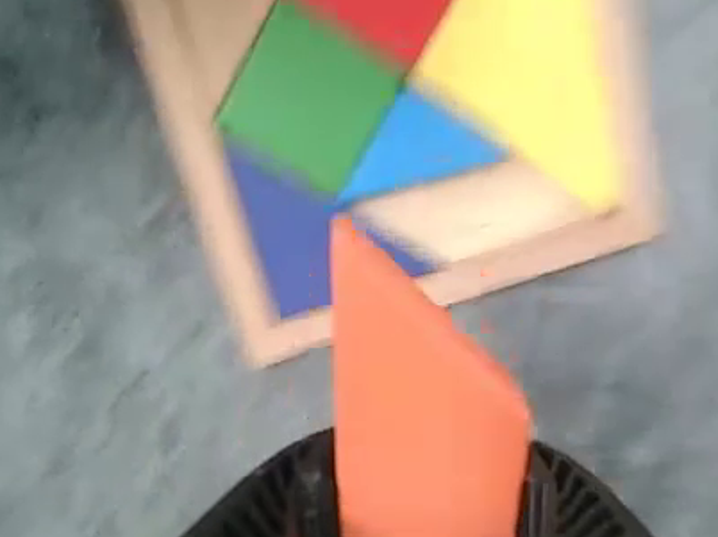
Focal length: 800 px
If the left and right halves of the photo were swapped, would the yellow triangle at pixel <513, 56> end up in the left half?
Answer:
Yes
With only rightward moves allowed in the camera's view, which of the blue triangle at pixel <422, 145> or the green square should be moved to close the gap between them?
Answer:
The green square
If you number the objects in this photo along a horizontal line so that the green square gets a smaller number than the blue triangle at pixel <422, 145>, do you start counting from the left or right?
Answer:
Left
